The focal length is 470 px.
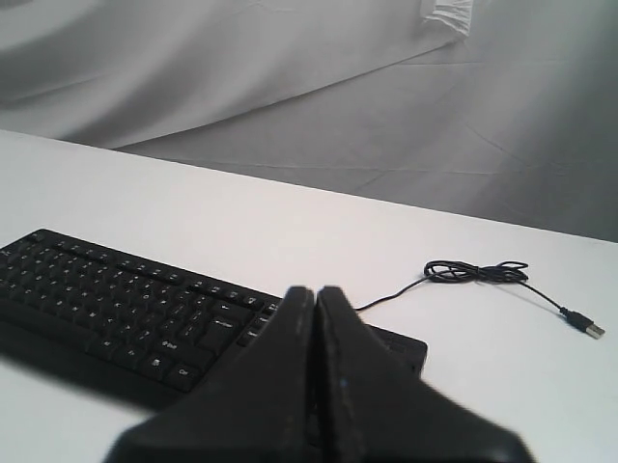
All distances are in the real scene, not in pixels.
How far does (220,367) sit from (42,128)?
4.071 ft

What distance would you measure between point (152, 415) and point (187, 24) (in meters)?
0.990

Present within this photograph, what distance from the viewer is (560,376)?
40.1cm

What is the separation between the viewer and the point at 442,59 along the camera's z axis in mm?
1046

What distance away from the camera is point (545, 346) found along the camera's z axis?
0.434 m

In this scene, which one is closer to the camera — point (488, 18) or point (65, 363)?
point (65, 363)

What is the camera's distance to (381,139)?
45.87 inches

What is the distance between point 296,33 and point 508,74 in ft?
1.543

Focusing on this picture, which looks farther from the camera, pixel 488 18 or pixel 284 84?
pixel 284 84

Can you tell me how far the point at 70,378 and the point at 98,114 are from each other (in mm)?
1053

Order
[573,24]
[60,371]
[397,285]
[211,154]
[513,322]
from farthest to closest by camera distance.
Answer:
1. [211,154]
2. [573,24]
3. [397,285]
4. [513,322]
5. [60,371]

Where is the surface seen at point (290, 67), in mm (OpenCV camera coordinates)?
(-42, -343, 1124)

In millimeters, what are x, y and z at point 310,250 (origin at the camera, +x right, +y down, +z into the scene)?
(3, 45, 566)

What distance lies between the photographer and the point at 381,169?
1.199 meters

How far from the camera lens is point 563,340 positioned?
17.46 inches

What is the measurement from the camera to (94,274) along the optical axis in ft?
1.516

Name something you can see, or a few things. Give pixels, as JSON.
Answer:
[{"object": "coiled cable", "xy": [478, 273]}]

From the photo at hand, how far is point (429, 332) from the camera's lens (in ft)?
1.450
